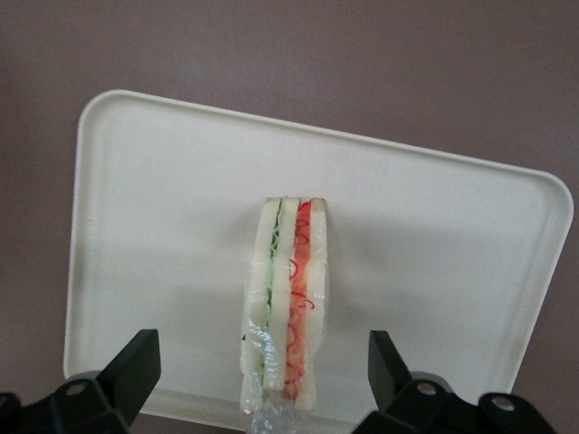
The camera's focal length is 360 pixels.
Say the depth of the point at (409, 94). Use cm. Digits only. 26.3
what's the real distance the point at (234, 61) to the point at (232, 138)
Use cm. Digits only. 5.6
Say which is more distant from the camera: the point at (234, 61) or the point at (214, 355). point at (214, 355)
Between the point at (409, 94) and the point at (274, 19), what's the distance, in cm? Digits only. 11.2
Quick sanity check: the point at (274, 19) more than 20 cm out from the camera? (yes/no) yes
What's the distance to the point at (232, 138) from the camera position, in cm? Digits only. 27.1
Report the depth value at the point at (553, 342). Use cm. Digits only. 29.5
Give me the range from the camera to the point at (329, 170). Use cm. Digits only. 27.4
